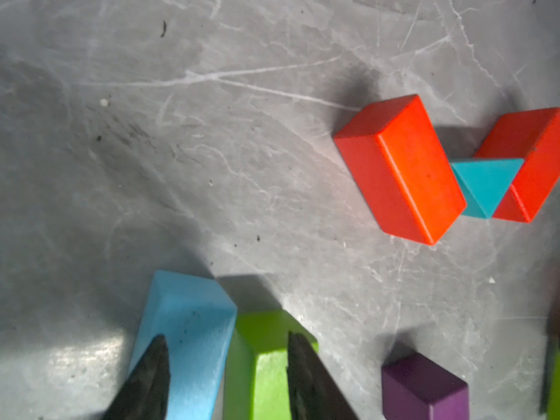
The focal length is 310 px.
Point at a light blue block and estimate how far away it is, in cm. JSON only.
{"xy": [483, 176], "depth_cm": 15.2}
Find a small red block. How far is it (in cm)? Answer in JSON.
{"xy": [388, 143], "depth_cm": 13.1}
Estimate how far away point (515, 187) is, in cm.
16.1
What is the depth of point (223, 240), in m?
0.137
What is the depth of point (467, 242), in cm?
19.4
